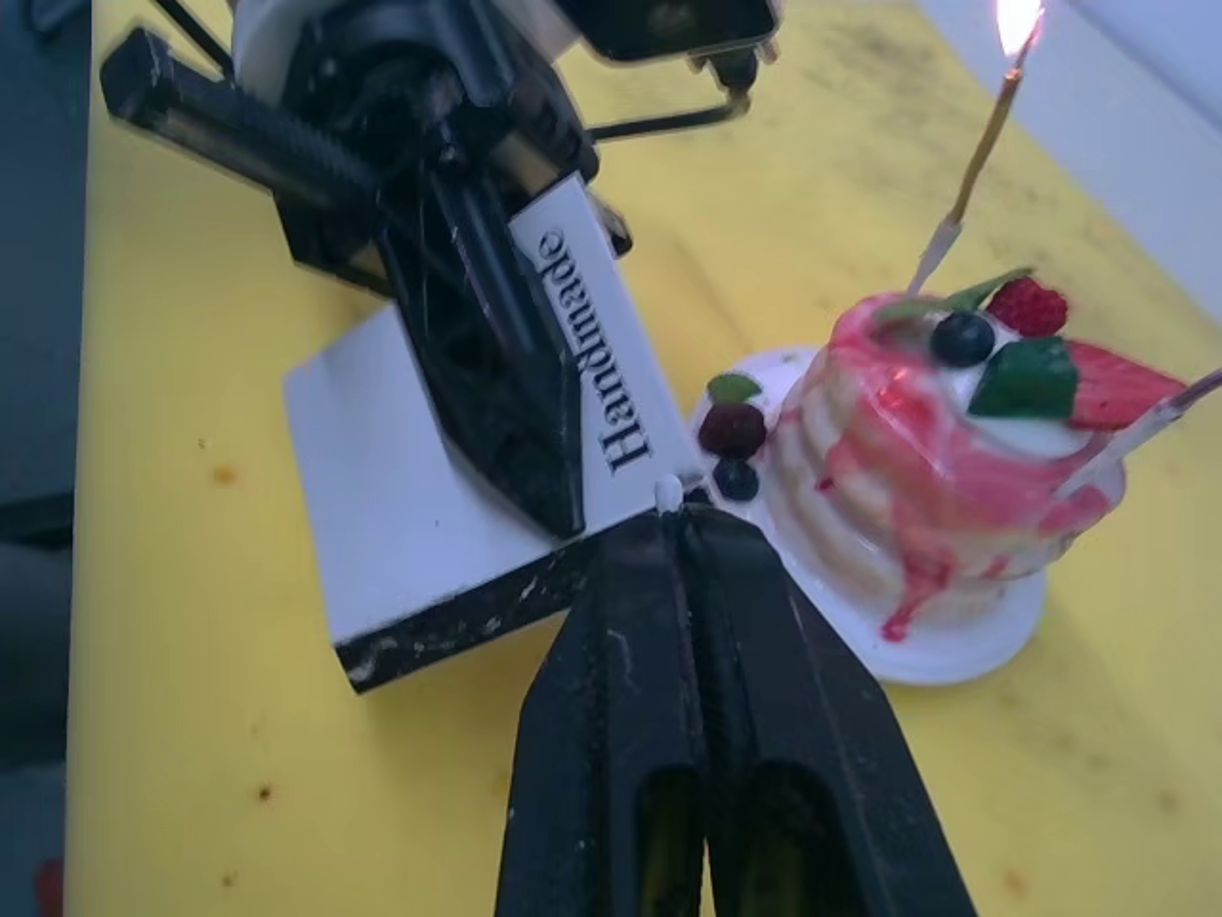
The cake near <930, 434> measures 8 cm across.
The photo places the cake near <930, 434> at a depth of 18 cm.
